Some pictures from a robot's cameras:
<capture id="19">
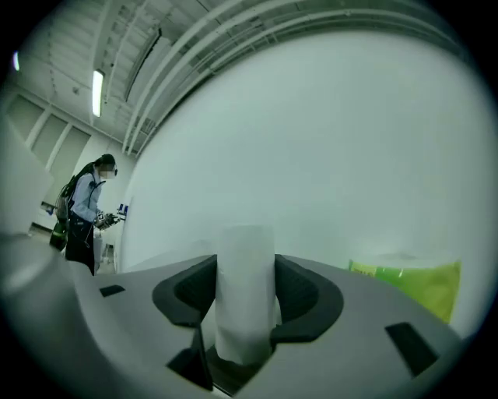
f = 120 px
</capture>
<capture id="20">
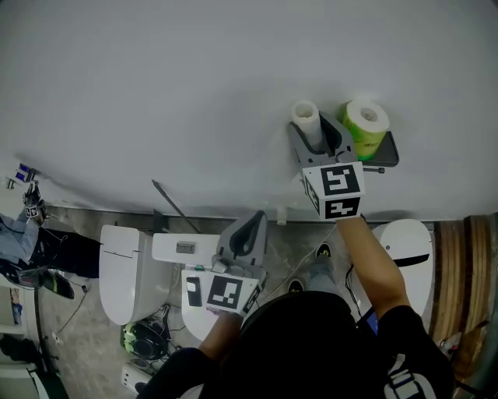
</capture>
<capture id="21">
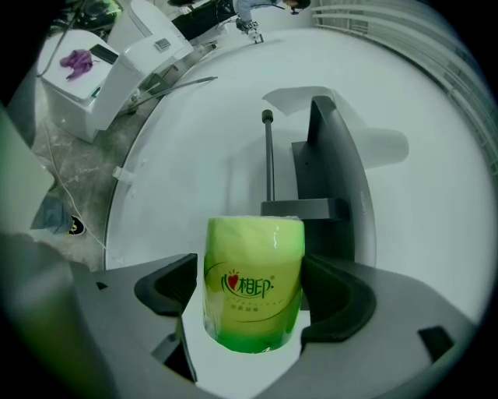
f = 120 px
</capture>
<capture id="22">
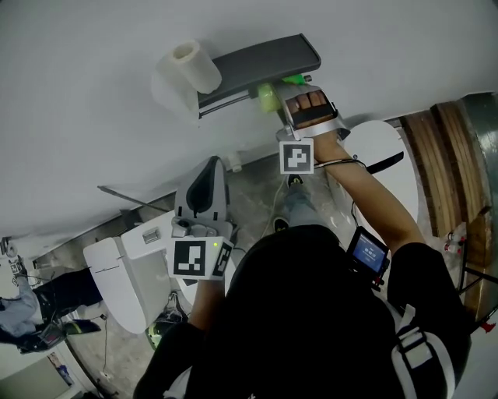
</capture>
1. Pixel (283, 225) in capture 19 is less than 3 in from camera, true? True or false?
False
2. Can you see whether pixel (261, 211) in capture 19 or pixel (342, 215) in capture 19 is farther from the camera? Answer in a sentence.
Pixel (261, 211) in capture 19 lies farther out.
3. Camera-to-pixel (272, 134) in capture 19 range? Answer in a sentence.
Pixel (272, 134) in capture 19 sits about 7.3 in away.
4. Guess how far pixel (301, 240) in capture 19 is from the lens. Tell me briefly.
Depth: 4.7 in.
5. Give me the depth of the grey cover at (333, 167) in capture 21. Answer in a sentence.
The depth is 4.8 in.
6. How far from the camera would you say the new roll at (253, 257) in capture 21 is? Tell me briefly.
2.2 in.
